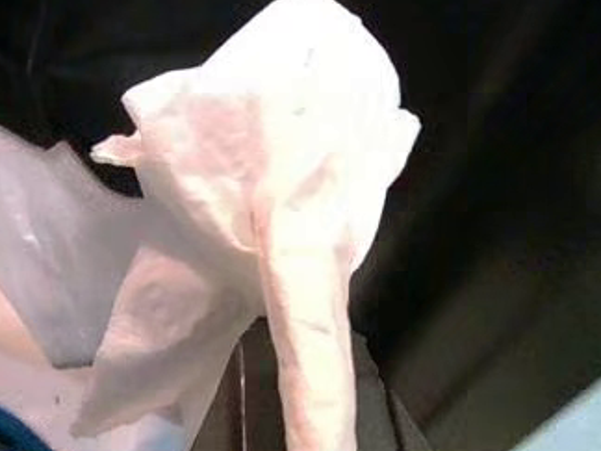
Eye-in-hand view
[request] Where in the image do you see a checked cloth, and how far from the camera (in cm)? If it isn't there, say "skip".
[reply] skip
[request] Find the depth of the white tissue @ column 268, row 188. (Unit: cm) Leave out the unit. If it isn't there, say "skip".
[reply] 9.4
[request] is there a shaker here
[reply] no
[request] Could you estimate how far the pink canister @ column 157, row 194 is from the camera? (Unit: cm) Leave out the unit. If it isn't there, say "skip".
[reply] skip
